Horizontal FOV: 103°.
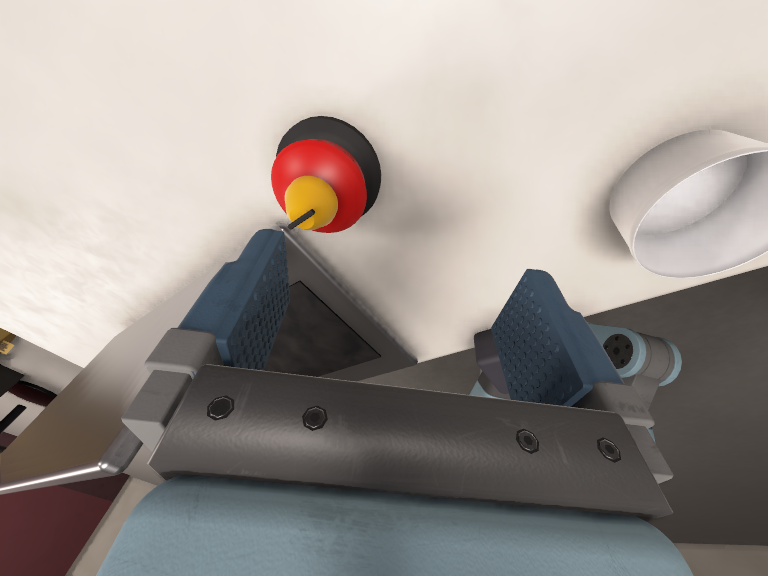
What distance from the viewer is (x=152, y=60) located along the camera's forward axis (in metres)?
0.259

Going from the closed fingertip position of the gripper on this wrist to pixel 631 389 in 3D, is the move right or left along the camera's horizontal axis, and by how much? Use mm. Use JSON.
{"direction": "right", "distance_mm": 60}

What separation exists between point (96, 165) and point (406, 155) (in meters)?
0.338

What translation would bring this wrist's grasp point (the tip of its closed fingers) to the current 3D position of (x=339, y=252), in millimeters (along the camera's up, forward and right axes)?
(42, 242, -61)

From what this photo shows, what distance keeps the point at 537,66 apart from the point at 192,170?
1.095 feet

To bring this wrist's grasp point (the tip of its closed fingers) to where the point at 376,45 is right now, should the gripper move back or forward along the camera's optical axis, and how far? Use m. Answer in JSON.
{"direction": "forward", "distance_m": 0.102}

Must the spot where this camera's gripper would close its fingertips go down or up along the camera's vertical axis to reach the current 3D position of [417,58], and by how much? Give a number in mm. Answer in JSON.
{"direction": "up", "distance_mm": 175}

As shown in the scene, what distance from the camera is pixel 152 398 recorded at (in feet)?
0.211

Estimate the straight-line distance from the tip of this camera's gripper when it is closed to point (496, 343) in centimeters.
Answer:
5.2

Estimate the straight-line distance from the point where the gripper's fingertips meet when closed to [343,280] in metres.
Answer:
0.279

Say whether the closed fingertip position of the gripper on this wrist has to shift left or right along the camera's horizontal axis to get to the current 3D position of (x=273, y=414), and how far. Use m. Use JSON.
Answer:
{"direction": "left", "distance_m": 0.028}

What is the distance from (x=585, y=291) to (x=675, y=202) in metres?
0.121

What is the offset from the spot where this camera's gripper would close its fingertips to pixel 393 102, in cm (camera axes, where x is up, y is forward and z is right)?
(15.5, 12.6, 0.1)

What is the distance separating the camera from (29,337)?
0.620m

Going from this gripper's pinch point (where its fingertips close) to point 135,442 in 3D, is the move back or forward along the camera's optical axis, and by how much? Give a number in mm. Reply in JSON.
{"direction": "forward", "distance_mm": 43}

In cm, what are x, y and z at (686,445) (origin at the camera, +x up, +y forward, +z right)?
(-103.2, 200.7, 198.2)

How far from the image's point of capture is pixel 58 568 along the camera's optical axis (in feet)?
12.895

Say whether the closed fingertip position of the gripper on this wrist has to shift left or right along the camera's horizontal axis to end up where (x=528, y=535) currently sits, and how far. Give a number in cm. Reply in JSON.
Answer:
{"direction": "right", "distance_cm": 1.7}

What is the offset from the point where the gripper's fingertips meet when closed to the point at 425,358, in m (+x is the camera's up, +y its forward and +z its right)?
(-0.116, 0.367, 0.061)

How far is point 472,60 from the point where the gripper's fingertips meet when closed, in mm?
208
